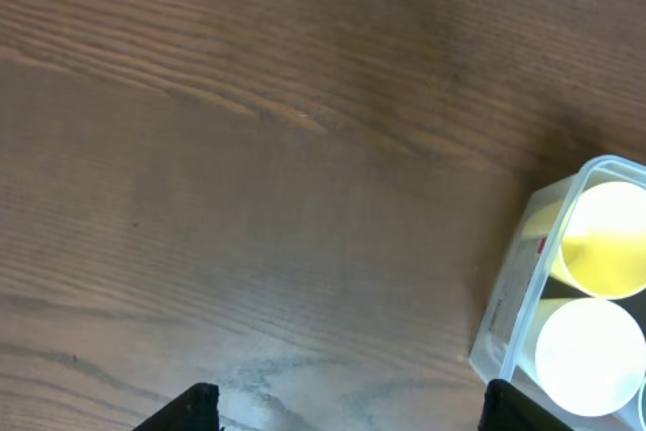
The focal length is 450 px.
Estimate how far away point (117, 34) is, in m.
0.368
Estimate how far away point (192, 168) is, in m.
0.371
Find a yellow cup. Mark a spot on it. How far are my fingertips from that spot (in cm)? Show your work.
Where the fingertips would meet: pixel (336, 404), depth ≈ 9.5 cm
Yellow cup: pixel (613, 253), depth ≈ 32.4 cm
Ahead = object depth − fingertip depth = 32.4 − 9.5 = 22.9 cm
Right of the fingertips ≈ 20.1 cm
Down from the fingertips ≈ -2.9 cm
Straight-line distance = √(ahead² + right² + down²) = √(22.9² + 20.1² + (-2.9)²) = 30.6 cm
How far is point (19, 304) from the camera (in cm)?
36.7
